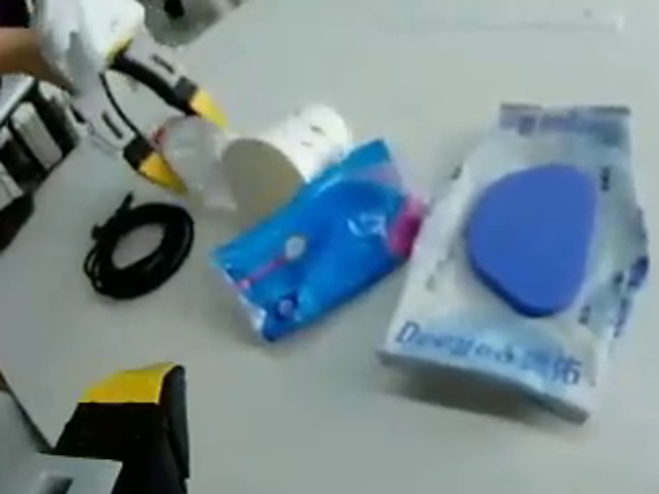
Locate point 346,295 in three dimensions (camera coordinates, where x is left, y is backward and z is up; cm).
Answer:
(-0.9, -24.9, -2.8)

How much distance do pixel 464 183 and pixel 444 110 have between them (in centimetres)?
11.1

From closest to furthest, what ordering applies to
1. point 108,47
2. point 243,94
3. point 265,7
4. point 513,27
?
1. point 108,47
2. point 513,27
3. point 243,94
4. point 265,7

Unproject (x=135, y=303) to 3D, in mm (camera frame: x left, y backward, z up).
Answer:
(157, -319, -49)

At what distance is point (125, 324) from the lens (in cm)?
30.8

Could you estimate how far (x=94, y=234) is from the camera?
377 mm

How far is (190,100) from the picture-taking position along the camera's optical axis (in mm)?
330

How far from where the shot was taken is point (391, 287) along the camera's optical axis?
0.249m

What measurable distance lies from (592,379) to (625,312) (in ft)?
0.150

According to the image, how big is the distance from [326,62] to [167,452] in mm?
473

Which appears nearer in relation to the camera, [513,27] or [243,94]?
[513,27]

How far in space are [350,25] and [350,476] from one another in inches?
21.19

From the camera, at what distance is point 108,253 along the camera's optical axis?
35.6 centimetres

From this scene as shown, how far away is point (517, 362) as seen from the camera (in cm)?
17.2

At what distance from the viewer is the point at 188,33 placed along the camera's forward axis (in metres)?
3.666

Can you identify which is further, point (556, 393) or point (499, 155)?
point (499, 155)

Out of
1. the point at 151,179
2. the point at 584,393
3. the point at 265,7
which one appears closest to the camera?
the point at 584,393

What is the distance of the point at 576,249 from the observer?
204 millimetres

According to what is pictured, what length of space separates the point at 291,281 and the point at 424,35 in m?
0.352

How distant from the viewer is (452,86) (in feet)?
1.181

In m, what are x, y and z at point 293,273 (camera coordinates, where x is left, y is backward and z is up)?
(0.021, -0.254, -0.016)

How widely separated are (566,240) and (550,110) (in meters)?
0.113

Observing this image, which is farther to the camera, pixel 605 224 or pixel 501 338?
pixel 605 224
